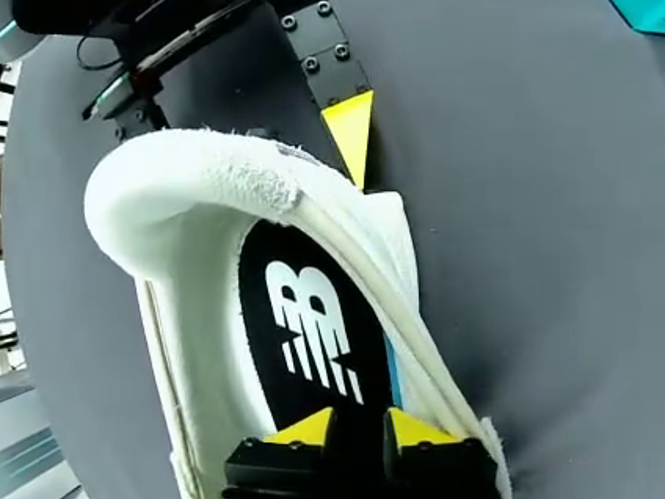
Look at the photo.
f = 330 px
(1) How far does point [239, 272] lie from the point of view of this shot? Round it. Tell me briefly.
Solution: Maybe 12 centimetres.
(2) which is nearer, point [380, 156] or the insole seen at [308, 319]
Tell me briefly.
Solution: Going with the insole seen at [308, 319].
(3) What depth does the camera see point [563, 54] at? Round it. Tell me briefly.
Solution: Depth: 13 centimetres.
(4) Please report the distance between the lens and point [173, 87]. Round it. Answer in a sentence.
Solution: The depth is 19 centimetres.
(5) How far is point [577, 485] from where the picture was taken? Round it. Answer in a sentence.
Solution: It's roughly 12 centimetres from the lens.
(6) Which is nearer to the camera, would you say: point [344, 140] or point [460, 413]? Answer in a sentence.
Solution: Point [460, 413] is the nearer one.
